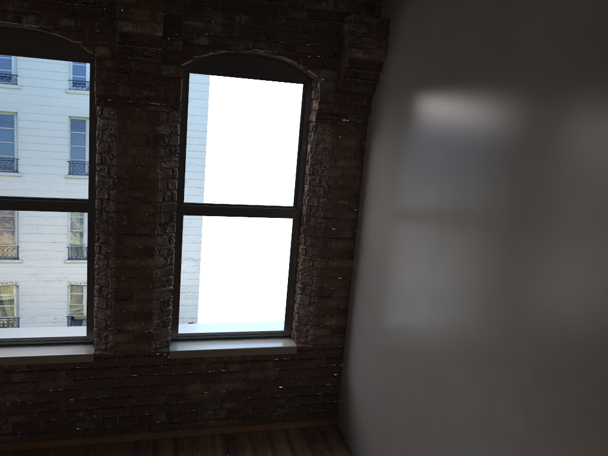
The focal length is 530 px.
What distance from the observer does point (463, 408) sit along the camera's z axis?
2.53 meters

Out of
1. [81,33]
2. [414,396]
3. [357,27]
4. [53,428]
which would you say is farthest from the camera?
[53,428]

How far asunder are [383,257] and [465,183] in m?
1.05

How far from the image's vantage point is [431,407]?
282 cm

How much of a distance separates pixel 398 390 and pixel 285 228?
4.74 feet

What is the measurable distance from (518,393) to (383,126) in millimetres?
1960

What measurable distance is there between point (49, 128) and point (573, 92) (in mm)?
3116

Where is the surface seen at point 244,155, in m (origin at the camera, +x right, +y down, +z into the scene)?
(-0.44, -0.36, 3.87)

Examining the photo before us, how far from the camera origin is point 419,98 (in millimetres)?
3082

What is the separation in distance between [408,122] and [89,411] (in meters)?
2.98

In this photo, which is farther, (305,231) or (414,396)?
(305,231)

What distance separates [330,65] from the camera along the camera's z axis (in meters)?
3.66

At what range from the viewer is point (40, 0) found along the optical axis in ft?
10.3

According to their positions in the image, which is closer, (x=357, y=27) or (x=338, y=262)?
(x=357, y=27)

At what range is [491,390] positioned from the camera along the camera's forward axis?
2.33m

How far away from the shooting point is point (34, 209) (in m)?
3.55

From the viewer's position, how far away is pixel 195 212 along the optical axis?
151 inches

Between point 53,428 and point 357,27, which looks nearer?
point 357,27

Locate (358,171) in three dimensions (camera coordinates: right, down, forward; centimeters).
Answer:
(41, -24, 391)

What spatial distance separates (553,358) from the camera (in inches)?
77.5

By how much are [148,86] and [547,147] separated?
7.98 feet

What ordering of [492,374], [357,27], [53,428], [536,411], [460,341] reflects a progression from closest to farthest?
[536,411]
[492,374]
[460,341]
[357,27]
[53,428]

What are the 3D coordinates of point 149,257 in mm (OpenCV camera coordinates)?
(-1072, 376, 3647)
